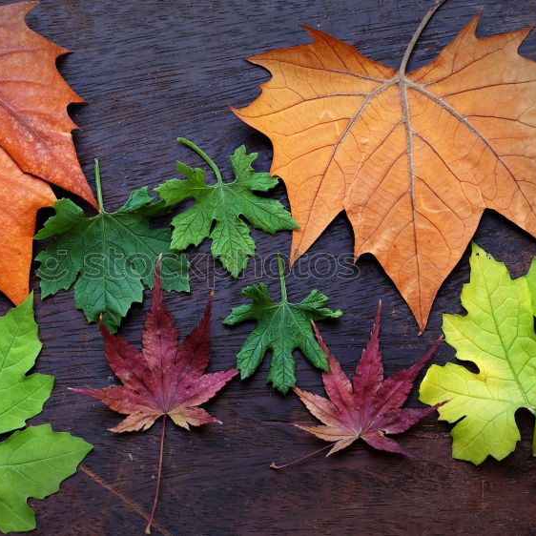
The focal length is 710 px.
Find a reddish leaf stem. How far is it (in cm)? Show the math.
Position in the image: (158, 475)
Opposite edges: (149, 533), (166, 414)
Apparent size = √((166 - 149)² + (533 - 414)²) = 120 px
True size ≈ 4.8 cm
Distance = focal length × true size / apparent size = 710 × 4.8 / 120 = 28.4 cm
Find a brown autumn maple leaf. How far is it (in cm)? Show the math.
Position in the image: (161, 375)
Opposite edges: (146, 531), (159, 257)
Apparent size = √((159 - 146)² + (531 - 257)²) = 274 px
True size ≈ 10.8 cm
Distance = focal length × true size / apparent size = 710 × 10.8 / 274 = 28.0 cm
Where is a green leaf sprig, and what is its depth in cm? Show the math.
Position in the image: (223, 208)
Opposite edges: (162, 183), (298, 227)
Apparent size = √((298 - 162)² + (227 - 183)²) = 143 px
True size ≈ 5.7 cm
Distance = focal length × true size / apparent size = 710 × 5.7 / 143 = 28.3 cm
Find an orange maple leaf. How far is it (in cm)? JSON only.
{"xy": [412, 149], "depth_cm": 28.4}
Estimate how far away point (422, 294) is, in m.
0.282
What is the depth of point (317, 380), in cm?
28.5
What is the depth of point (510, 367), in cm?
27.8
